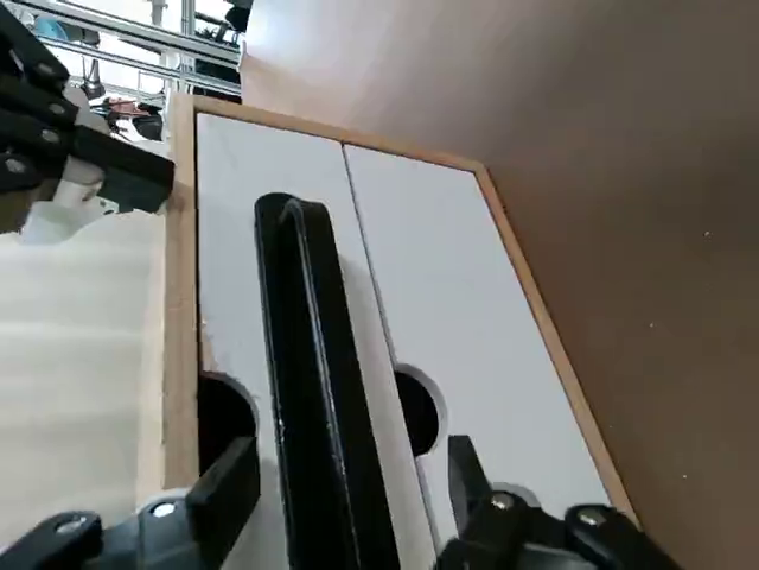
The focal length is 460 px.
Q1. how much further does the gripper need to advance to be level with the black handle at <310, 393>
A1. About 14 millimetres along the axis.

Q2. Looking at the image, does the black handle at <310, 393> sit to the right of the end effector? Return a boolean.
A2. False

